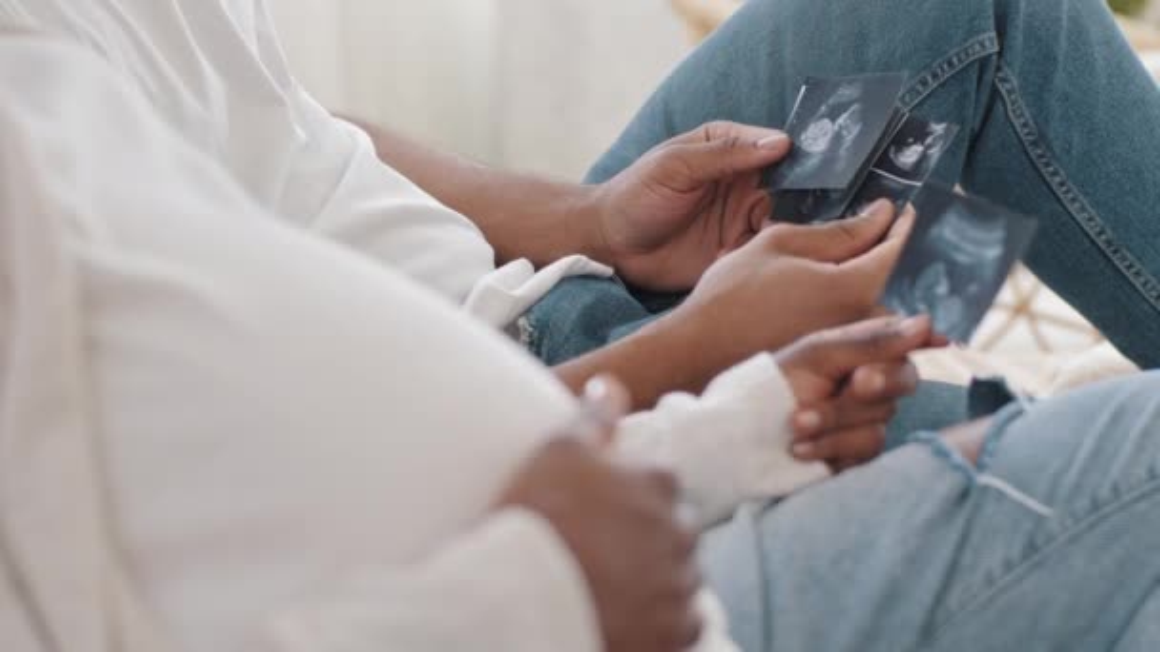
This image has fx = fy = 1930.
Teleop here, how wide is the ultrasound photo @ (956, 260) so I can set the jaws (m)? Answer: It measures about 0.085 metres.
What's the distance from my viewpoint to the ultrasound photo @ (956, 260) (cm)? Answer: That's 127.4 centimetres.
